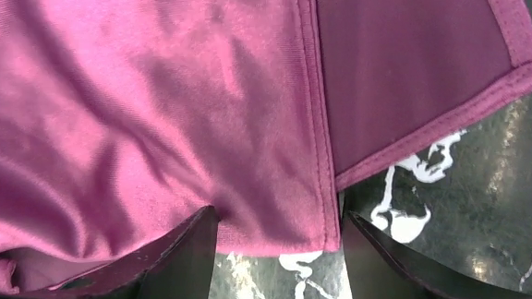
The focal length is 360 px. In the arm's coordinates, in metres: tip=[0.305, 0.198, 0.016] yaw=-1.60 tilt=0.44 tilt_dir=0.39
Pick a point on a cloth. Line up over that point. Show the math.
Cloth: pixel (162, 84)
Where the gripper would land: (276, 217)
Error right in the image ≈ -0.044 m
Error up in the image ≈ 0.054 m
Image right, in the arm's axes = (cos(yaw), sin(yaw)) = (cos(-1.60), sin(-1.60)) = (-0.029, -1.000)
Image up, in the arm's axes = (-sin(yaw), cos(yaw)) = (1.000, -0.029)
Move = error right × image right + error up × image up = -0.044 × (-0.029, -1.000) + 0.054 × (1.000, -0.029) = (0.055, 0.042) m
Goal = tip + move = (0.305, 0.198) + (0.055, 0.042) = (0.360, 0.240) m
Length of the move = √(0.055² + 0.042²) = 0.069 m
Lined up already (within 0.02 m)? 0.069 ≥ 0.02, so no
